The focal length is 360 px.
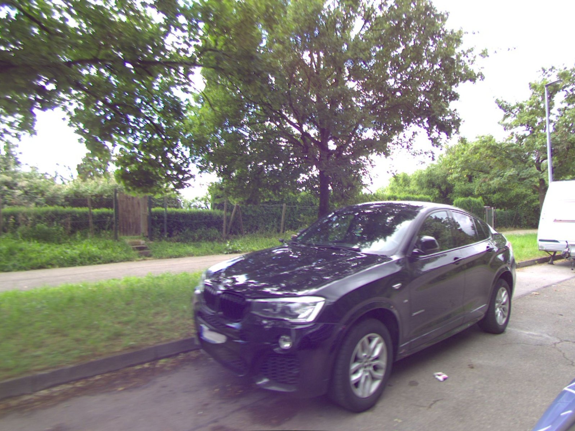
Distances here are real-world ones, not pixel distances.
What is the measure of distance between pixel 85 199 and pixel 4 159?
365 centimetres

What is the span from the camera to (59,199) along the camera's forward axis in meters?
13.0

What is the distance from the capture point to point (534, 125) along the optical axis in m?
17.9

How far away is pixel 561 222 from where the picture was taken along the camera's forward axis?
33.2 ft

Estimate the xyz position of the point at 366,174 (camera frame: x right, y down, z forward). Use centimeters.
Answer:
(191, -97, 857)

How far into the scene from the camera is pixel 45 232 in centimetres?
1124

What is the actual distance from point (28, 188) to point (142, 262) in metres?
5.65

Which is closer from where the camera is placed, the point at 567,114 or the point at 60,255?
the point at 60,255

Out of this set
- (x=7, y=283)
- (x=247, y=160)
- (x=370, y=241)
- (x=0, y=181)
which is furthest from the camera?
(x=0, y=181)

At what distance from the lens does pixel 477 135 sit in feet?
57.5

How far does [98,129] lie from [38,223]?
6.15 m

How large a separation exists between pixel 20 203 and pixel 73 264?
146 inches

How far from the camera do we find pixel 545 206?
10.6m

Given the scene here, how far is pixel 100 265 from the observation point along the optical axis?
34.4 ft

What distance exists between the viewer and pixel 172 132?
7466mm

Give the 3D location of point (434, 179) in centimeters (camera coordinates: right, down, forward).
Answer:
(1487, -354, 3605)

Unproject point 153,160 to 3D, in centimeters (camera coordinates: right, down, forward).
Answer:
(-283, -111, 753)

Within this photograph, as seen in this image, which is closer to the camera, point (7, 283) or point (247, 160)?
point (247, 160)

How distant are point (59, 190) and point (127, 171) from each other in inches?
293

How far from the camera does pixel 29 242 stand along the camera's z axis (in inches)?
421

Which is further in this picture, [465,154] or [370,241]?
[465,154]

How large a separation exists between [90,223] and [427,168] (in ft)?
110

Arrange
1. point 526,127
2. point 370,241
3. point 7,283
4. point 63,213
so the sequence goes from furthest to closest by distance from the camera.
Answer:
point 526,127 → point 63,213 → point 7,283 → point 370,241
